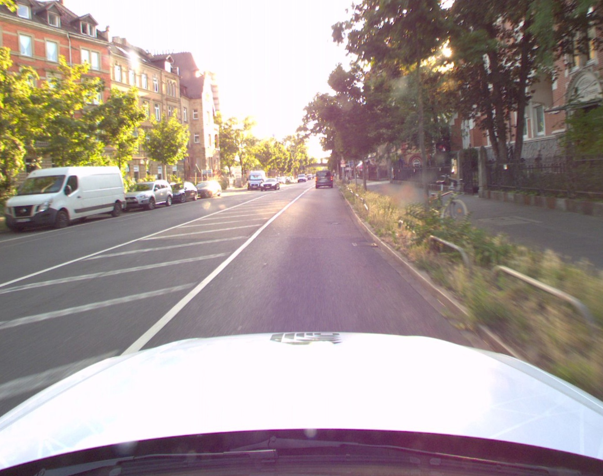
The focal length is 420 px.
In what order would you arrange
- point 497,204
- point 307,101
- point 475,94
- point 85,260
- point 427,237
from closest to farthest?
1. point 427,237
2. point 85,260
3. point 497,204
4. point 475,94
5. point 307,101

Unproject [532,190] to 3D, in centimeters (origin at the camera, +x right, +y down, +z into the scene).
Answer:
(680, -140, 1236)

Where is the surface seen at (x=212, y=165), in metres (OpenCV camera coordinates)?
(-13.87, -11.44, 65.45)

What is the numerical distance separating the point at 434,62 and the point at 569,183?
223 inches

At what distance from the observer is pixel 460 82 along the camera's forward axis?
50.5 feet

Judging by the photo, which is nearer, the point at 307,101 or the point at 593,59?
the point at 593,59

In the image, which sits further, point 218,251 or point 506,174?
point 506,174

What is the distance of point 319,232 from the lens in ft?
37.6

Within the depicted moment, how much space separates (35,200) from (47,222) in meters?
0.91

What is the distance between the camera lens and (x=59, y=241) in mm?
11821

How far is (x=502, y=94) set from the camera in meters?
13.8

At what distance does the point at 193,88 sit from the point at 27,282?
60.6 m

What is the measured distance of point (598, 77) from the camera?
15425 millimetres

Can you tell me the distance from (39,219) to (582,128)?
19002 millimetres

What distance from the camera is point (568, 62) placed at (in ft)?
56.9

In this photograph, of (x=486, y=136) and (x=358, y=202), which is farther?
(x=358, y=202)

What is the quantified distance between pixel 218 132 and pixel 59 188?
55151mm

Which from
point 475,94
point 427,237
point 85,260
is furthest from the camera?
point 475,94

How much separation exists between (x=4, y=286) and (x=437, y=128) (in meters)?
36.6

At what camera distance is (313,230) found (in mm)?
12015

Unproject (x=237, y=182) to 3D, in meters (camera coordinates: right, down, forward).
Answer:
(-9.89, -8.63, 64.63)

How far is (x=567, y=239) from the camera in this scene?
708 cm

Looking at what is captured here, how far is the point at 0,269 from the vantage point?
801 centimetres
